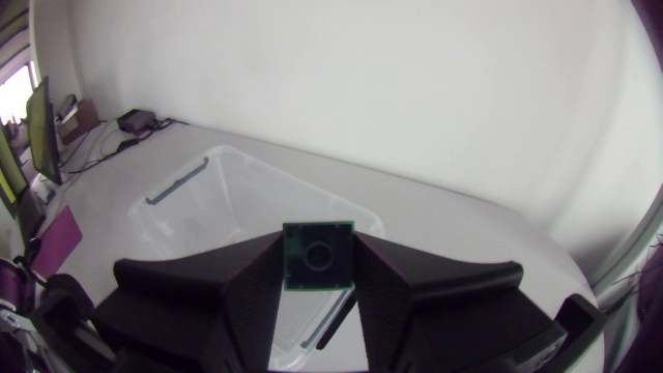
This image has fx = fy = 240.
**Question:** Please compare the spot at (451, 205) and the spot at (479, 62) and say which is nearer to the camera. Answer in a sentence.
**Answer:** In the depth comparison of the spot at (451, 205) and the spot at (479, 62), the closer one is the spot at (479, 62).

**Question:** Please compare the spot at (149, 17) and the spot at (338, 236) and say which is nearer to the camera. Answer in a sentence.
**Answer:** In the depth comparison of the spot at (149, 17) and the spot at (338, 236), the closer one is the spot at (338, 236).

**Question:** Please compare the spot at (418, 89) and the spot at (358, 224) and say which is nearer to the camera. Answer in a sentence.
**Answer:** In the depth comparison of the spot at (418, 89) and the spot at (358, 224), the closer one is the spot at (358, 224).

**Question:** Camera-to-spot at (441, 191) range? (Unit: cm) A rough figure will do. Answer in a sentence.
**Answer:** Seen from the camera, the spot at (441, 191) lies at a depth of 53 cm.

